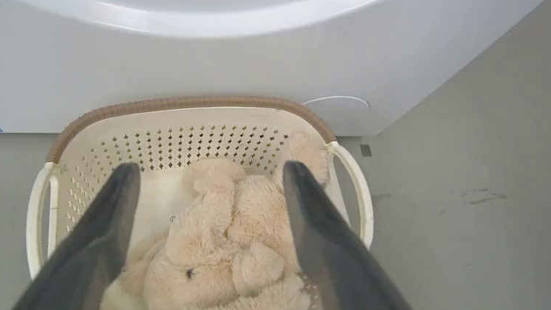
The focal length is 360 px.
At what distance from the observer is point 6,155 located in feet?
1.406

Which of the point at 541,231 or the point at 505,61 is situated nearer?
the point at 541,231

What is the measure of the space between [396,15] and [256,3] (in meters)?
0.119

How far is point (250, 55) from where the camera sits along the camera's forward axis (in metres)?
0.337

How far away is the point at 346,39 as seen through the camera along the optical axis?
1.103ft

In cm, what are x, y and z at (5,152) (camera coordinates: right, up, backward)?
(-36.3, 0.3, -42.9)

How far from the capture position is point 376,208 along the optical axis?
0.555 m

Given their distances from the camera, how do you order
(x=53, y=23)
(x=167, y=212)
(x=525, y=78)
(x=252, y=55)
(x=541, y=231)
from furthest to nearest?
(x=525, y=78), (x=541, y=231), (x=167, y=212), (x=252, y=55), (x=53, y=23)

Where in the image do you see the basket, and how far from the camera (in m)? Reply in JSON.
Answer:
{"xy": [190, 105], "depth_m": 0.366}

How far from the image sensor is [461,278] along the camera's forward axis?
1.800 feet

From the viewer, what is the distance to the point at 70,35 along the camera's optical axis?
27.8cm

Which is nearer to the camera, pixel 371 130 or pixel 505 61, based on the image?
pixel 371 130

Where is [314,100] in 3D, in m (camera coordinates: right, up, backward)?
(0.043, 0.065, -0.433)

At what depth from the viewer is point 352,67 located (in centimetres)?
38.0

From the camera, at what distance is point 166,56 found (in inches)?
12.64

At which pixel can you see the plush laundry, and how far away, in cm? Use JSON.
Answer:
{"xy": [219, 261], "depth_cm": 33.6}

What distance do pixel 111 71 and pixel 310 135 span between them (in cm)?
21.9

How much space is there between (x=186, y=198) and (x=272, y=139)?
14.3cm

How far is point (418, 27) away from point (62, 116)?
15.32 inches
